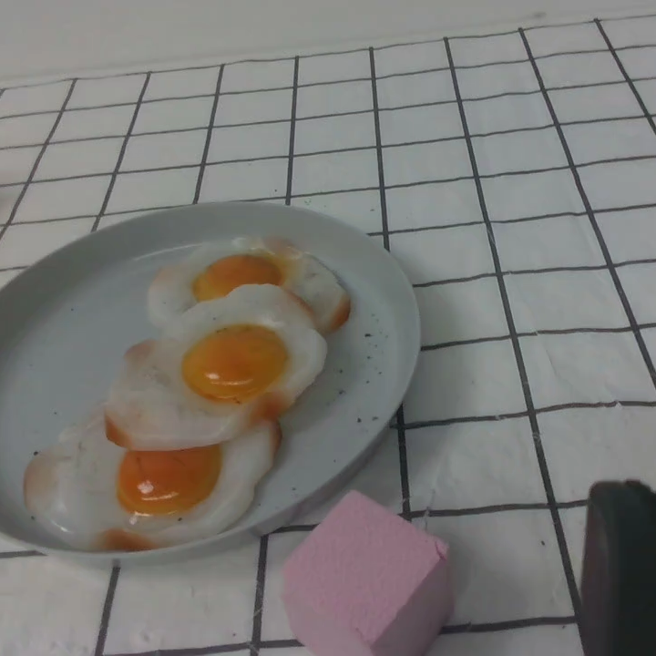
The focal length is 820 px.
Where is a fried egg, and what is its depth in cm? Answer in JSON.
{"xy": [247, 261], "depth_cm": 36.4}
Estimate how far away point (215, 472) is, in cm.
28.4
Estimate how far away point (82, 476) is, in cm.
28.8
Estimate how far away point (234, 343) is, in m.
0.310
